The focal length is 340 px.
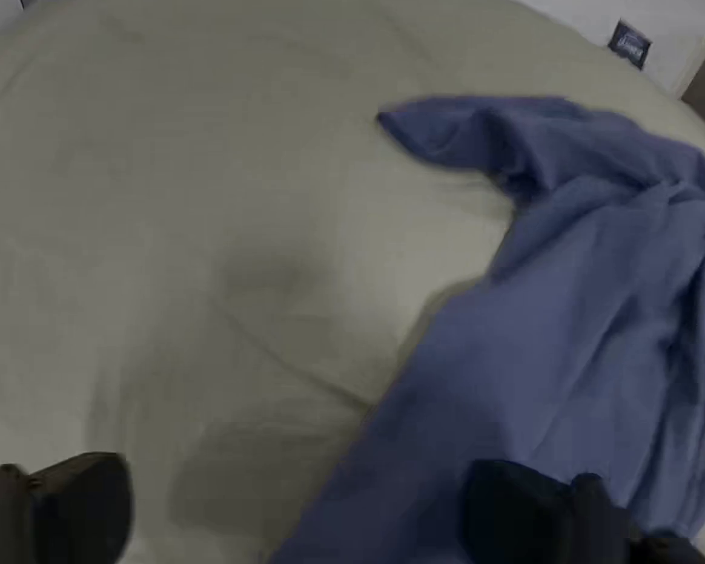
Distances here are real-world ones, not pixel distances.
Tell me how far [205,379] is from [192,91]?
184 mm

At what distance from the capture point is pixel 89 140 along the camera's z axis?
0.499ft

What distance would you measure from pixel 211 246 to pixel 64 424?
9.0 cm

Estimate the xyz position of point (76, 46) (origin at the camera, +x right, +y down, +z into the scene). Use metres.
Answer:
(-0.279, -0.265, 0.228)

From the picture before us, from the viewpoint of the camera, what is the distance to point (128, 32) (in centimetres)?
24.3

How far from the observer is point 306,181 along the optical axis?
0.504ft

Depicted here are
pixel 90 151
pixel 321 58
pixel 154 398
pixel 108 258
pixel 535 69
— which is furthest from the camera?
pixel 535 69

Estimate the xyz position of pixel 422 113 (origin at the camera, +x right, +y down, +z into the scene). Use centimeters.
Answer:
(4.4, -10.0, 18.8)

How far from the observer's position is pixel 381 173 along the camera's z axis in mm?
165

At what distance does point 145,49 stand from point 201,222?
8.97 inches

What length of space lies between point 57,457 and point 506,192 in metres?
0.240

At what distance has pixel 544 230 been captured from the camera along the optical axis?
169mm

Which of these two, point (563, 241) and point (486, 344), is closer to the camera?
point (486, 344)

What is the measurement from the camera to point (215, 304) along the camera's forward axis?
117mm

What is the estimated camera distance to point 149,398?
0.096 meters

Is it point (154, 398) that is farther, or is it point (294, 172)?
point (294, 172)

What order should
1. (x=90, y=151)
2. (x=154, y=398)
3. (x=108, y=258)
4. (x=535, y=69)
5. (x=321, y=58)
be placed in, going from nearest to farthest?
(x=154, y=398)
(x=108, y=258)
(x=90, y=151)
(x=321, y=58)
(x=535, y=69)

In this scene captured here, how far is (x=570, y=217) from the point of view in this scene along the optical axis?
179 mm

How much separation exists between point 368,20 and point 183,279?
0.335 meters

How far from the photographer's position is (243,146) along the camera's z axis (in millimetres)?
161

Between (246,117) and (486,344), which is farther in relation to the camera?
(246,117)

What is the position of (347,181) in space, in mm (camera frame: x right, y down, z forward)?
(-1, -47, 158)

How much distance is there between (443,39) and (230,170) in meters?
0.290
